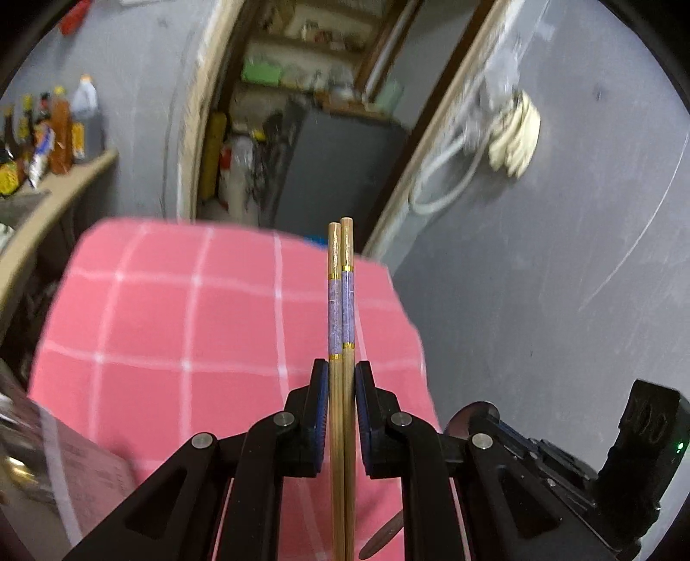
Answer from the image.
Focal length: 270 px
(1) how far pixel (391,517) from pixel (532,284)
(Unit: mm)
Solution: around 598 mm
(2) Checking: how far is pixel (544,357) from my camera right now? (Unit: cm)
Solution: around 48 cm
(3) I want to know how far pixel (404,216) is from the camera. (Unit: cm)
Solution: around 90 cm
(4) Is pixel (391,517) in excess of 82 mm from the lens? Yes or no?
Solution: yes
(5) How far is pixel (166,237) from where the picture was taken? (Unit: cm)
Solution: around 31 cm
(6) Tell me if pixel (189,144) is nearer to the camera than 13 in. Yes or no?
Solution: no
